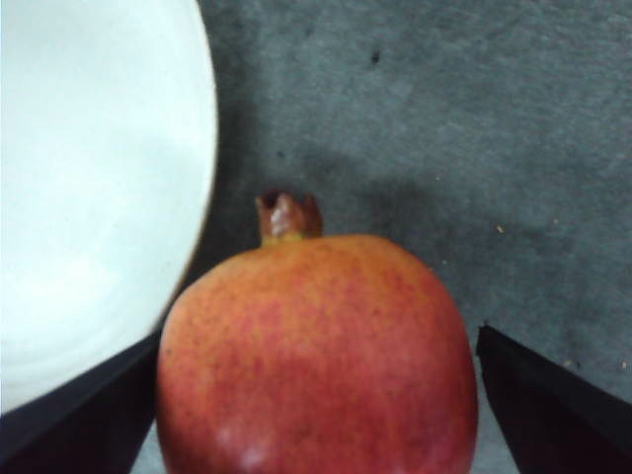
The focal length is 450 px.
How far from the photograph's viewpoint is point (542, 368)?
0.099m

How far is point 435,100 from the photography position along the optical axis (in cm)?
14.2

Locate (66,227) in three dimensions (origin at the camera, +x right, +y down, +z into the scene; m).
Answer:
(-0.093, -0.003, 0.162)

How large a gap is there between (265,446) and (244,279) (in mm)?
31

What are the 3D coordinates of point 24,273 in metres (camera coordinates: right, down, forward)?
(-0.111, 0.014, 0.166)

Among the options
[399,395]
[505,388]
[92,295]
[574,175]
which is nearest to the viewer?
[399,395]

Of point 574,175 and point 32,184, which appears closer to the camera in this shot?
point 574,175

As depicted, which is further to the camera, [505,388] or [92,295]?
[92,295]

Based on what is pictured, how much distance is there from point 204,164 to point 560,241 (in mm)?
110

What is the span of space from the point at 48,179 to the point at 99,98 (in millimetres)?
35

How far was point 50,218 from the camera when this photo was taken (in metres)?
0.163

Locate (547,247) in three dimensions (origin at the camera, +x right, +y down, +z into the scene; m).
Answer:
(0.069, 0.004, 0.138)

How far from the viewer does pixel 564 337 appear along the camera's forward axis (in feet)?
0.454

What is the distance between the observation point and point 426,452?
0.080 metres

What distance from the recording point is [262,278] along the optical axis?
3.51 inches

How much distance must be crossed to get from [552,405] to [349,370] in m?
0.042

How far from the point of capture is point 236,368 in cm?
8.0

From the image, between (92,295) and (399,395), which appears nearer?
(399,395)

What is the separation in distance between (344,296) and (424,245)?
0.066 m

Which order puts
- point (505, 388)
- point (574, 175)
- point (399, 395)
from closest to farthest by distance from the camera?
point (399, 395) < point (505, 388) < point (574, 175)

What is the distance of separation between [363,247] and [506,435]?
0.189 ft

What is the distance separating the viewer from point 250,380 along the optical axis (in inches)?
3.12

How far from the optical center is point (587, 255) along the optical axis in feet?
0.448
